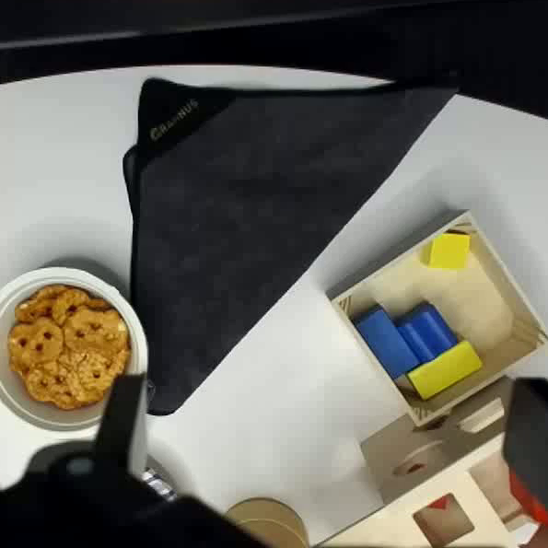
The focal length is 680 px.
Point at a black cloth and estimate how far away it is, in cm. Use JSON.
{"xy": [254, 166], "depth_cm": 60.4}
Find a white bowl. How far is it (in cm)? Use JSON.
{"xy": [38, 413], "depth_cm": 62.3}
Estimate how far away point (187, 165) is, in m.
0.608
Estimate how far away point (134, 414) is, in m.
0.137
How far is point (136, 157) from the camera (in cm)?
61.0
